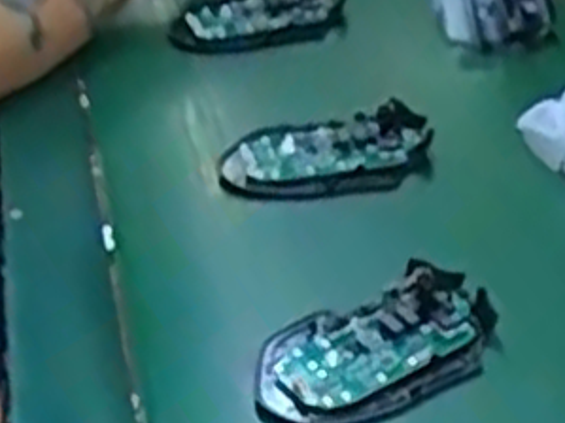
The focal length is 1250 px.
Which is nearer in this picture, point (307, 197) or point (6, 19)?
point (307, 197)

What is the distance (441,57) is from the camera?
0.786 m

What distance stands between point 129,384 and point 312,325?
0.284ft

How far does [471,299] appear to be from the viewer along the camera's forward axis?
58.3 centimetres

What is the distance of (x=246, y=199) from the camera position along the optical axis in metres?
0.691

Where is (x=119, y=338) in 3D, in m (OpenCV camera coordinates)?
(-0.074, 0.059, 0.582)

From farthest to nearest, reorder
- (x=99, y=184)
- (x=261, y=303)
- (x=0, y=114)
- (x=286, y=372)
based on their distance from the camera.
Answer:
1. (x=0, y=114)
2. (x=99, y=184)
3. (x=261, y=303)
4. (x=286, y=372)

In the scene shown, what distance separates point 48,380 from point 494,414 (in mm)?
211

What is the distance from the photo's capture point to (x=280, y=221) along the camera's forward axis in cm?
67.2

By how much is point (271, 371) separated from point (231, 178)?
0.163 meters

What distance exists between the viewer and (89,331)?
23.14 inches

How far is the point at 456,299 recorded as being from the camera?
22.79 inches

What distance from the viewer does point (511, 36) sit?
78.1 cm

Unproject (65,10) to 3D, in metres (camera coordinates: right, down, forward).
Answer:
(-0.128, -0.119, 0.775)

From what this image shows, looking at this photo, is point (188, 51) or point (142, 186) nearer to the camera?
point (142, 186)

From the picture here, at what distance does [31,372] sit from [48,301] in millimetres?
52

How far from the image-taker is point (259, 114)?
2.448ft

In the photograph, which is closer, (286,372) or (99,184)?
(286,372)

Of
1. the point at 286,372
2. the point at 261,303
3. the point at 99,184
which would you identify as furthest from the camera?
the point at 99,184

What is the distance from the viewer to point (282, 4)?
837 mm

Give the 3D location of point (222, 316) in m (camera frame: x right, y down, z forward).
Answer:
(-0.030, 0.052, 0.625)

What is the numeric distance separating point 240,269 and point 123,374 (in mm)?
106

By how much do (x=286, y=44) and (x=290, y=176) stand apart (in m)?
0.156
